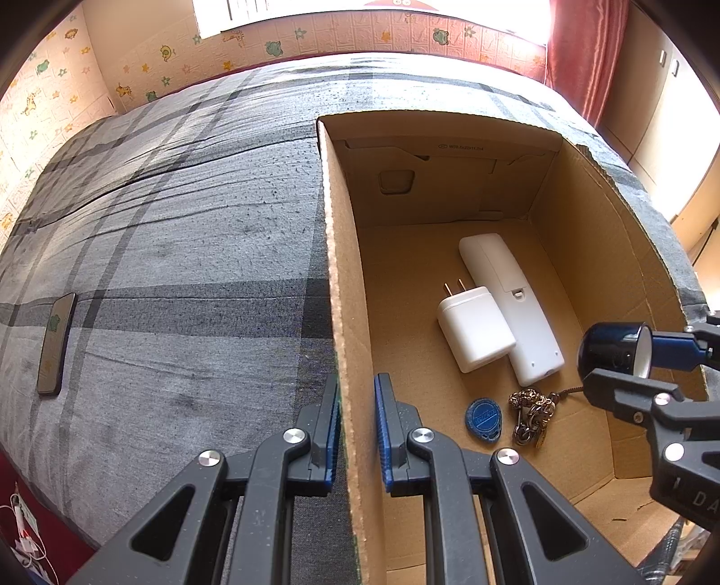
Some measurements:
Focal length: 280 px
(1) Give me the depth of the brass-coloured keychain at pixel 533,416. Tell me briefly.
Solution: It's 15 cm away.
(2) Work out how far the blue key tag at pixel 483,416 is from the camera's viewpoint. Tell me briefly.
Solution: It's 16 cm away.
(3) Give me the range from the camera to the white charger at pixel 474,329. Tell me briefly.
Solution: It's 17 cm away.
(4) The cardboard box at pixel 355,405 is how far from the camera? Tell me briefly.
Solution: 8 cm from the camera.
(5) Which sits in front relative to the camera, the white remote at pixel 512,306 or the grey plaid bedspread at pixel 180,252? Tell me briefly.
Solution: the white remote
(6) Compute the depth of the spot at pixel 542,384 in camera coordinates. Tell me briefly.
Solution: Roughly 17 cm.
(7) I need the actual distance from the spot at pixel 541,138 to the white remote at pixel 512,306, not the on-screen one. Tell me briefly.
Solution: ~15 cm
